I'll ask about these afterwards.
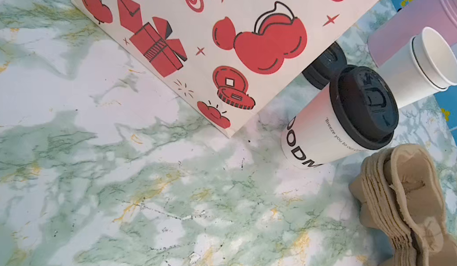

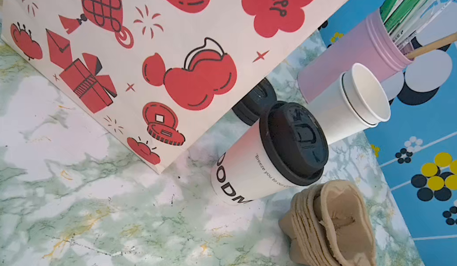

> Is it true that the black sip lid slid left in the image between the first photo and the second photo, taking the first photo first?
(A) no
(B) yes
B
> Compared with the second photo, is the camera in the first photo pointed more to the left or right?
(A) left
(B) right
A
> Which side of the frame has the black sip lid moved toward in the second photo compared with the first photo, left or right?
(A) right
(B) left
B
